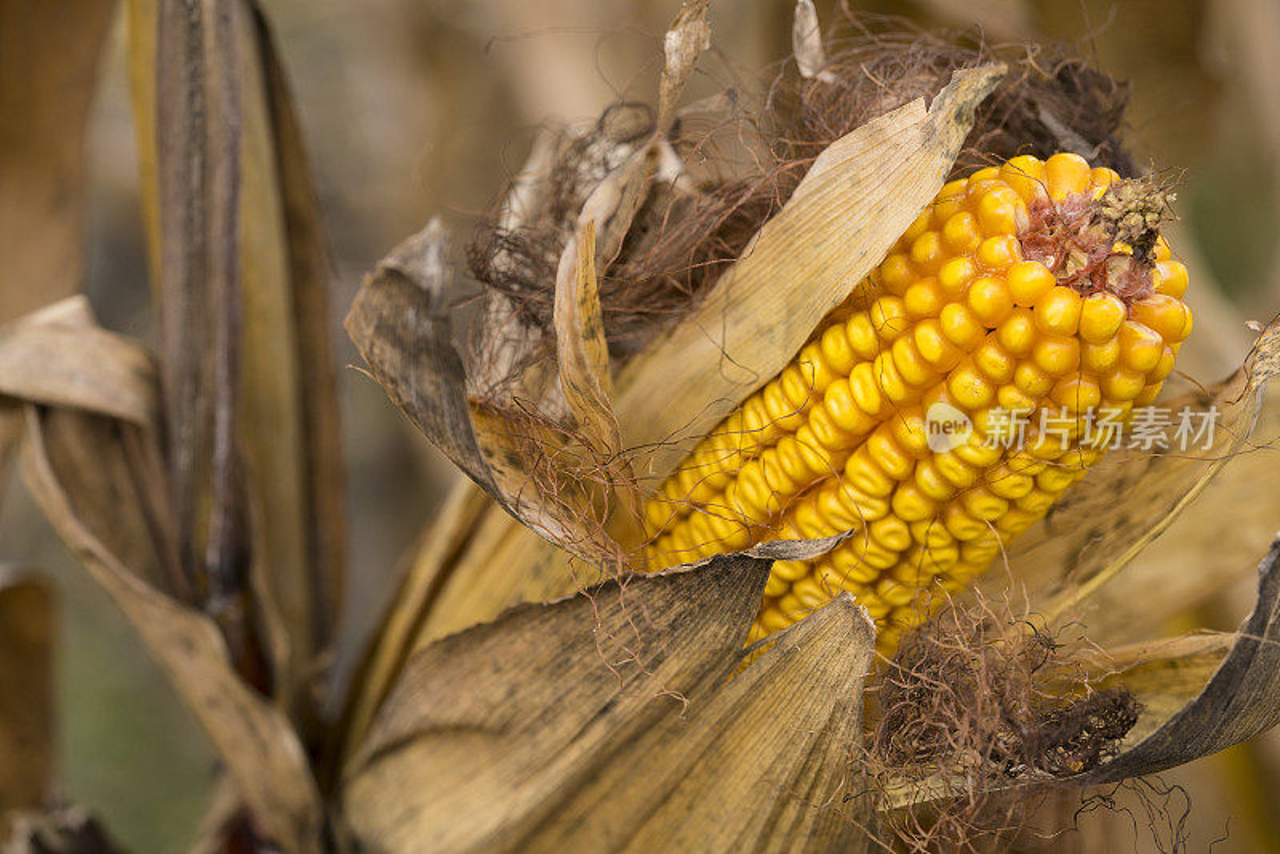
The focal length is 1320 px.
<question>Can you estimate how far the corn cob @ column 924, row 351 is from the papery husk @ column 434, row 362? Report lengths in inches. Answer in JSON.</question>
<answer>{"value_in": 3.7}</answer>
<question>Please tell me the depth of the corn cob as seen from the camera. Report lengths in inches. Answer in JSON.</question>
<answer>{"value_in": 9.7}</answer>
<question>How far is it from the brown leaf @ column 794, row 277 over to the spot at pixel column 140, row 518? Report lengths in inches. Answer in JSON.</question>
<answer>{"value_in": 7.7}</answer>
